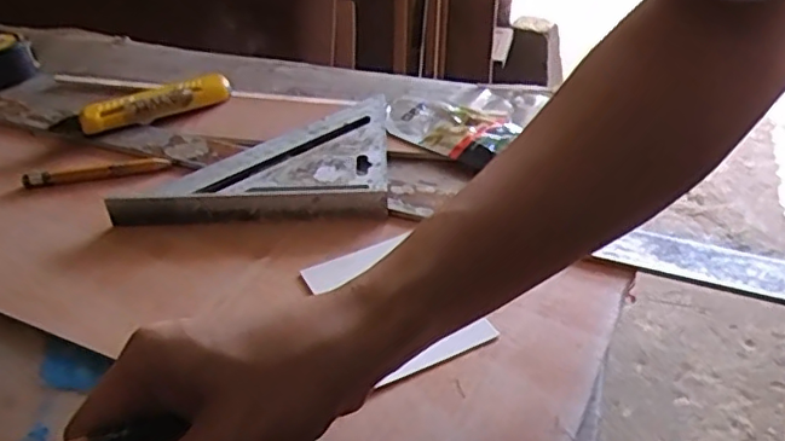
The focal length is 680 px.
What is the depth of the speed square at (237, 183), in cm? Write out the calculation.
Endpoints: (105, 198), (387, 187)
Actual size ~ 21.1 cm
Size in the image = sqrt((387 - 105)**2 + (198 - 187)**2) = 282 px
Depth = focal length * actual size / size in the image = 680 * 21.1 / 282 = 50.9 cm
